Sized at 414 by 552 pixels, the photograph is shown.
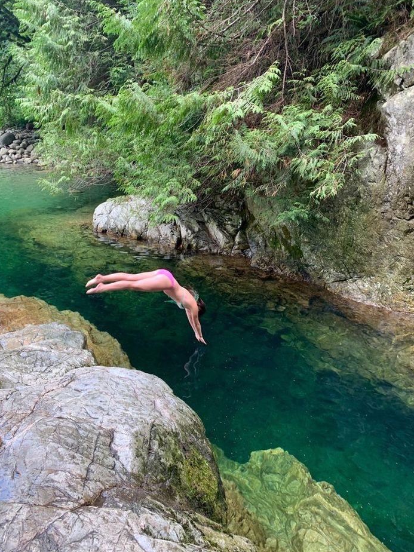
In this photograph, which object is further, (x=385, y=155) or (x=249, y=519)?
(x=385, y=155)

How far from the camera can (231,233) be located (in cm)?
1111

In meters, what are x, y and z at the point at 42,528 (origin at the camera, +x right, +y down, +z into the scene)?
(-0.94, 1.43, 2.05)

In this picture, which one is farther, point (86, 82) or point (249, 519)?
point (86, 82)

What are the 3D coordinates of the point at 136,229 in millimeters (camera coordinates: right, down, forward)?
(-2463, -1640, 12502)

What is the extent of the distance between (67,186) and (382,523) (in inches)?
796

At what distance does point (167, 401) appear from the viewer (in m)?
3.44

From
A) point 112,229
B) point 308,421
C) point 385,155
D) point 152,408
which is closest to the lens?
point 152,408

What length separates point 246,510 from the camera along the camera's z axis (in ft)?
11.5

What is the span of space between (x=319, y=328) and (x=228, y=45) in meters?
7.12

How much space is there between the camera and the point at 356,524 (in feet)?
11.5

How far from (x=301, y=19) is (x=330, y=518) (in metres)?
9.47

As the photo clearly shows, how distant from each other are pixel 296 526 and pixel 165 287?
3.23 m

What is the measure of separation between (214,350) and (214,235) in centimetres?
541

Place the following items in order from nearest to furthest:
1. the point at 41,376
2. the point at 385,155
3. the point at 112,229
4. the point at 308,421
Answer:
the point at 41,376 < the point at 308,421 < the point at 385,155 < the point at 112,229

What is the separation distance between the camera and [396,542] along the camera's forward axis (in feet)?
11.9

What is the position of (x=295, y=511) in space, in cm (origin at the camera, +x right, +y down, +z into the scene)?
(89, 236, 363)

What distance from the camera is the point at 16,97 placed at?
24742 millimetres

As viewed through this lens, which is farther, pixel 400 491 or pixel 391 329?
pixel 391 329

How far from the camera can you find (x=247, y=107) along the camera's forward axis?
262 inches

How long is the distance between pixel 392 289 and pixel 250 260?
3.88 m

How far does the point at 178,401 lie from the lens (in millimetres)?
3622

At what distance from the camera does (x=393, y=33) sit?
286 inches
